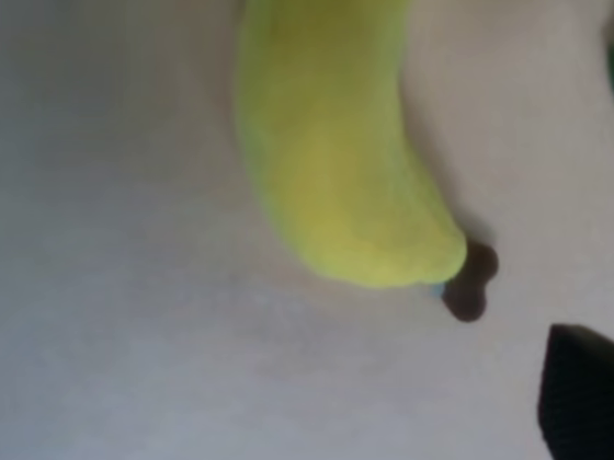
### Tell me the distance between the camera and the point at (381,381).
25.4 centimetres

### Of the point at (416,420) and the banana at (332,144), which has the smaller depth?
The banana at (332,144)

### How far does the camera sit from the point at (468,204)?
23.6 centimetres

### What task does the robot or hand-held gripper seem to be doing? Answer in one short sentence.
It seems to be reaching toward a yellow banana-shaped object, perhaps to pick it up.

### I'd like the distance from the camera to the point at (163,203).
22.7 centimetres

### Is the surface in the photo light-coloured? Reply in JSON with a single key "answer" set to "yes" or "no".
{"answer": "yes"}

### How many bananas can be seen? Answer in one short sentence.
There is one banana in view.

